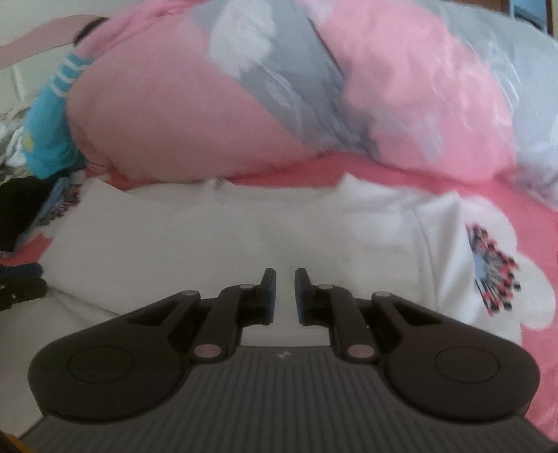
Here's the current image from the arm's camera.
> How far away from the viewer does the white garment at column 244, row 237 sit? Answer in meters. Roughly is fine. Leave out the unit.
0.25
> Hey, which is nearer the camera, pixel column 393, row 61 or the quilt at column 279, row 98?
pixel column 393, row 61
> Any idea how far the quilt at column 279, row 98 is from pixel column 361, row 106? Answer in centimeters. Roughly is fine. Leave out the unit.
9
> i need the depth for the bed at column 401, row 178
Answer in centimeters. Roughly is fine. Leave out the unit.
31
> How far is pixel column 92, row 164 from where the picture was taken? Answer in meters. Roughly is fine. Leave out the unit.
0.38
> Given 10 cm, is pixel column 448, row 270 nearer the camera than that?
no
